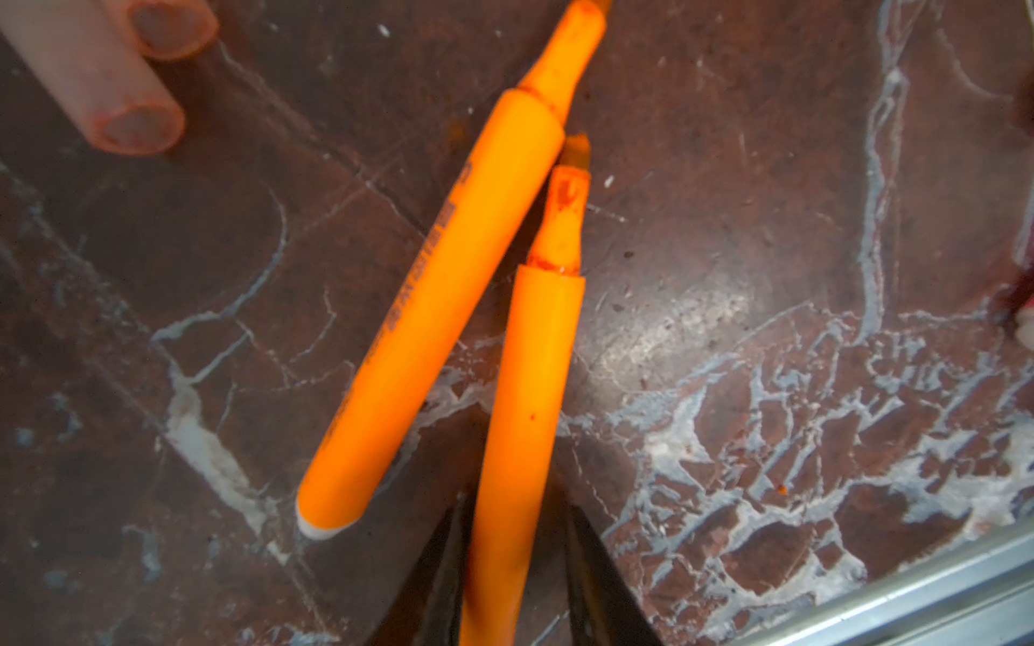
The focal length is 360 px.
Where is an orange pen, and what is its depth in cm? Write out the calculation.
Position in the image: (529, 364)
Endpoints: (497, 386), (562, 399)
Apparent size = √((562 - 497)² + (399 - 386)²) = 66 px
Real size ≈ 1.4 cm
Depth = focal length × real size / apparent size = 360 × 1.4 / 66 = 7.6 cm
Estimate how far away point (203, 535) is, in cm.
9.5
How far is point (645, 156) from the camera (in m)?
0.082
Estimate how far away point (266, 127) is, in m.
0.078
